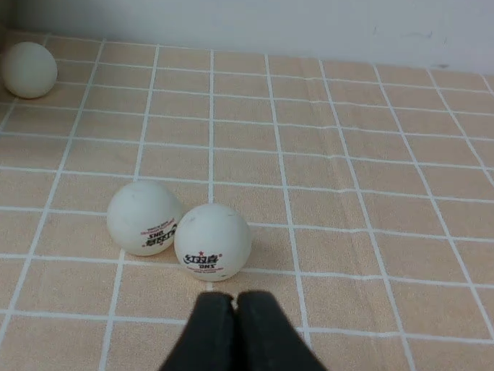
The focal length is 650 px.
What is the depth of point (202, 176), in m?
0.419
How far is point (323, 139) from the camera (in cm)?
46.9
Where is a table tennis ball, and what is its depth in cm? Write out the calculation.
Position in the image: (27, 65)
Opposite edges: (29, 42), (29, 98)
Apparent size = 98 - 42 = 56 px
Physical size: about 4.0 cm
Depth = focal length * physical size / apparent size = 650 * 4.0 / 56 = 46.4 cm
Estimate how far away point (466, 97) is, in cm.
54.5
